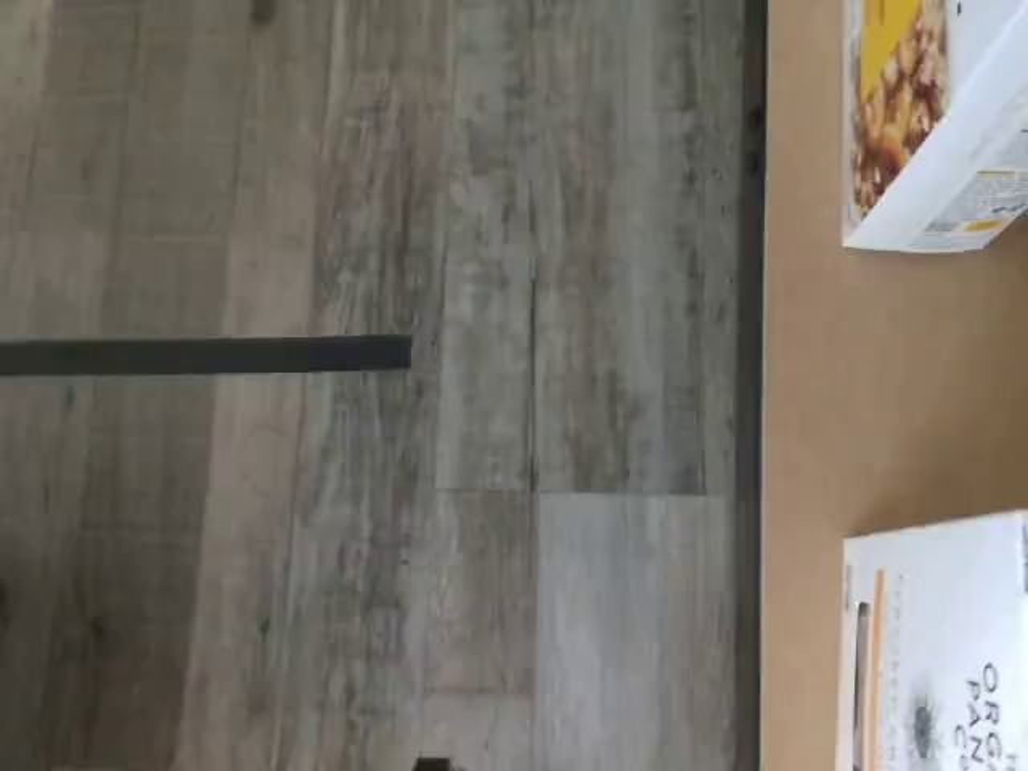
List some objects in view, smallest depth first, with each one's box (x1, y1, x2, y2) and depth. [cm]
1. white yellow food box: [837, 512, 1028, 771], 27.1 cm
2. white yellow food box: [842, 0, 1028, 252], 30.1 cm
3. black metal bar: [0, 336, 411, 377], 50.4 cm

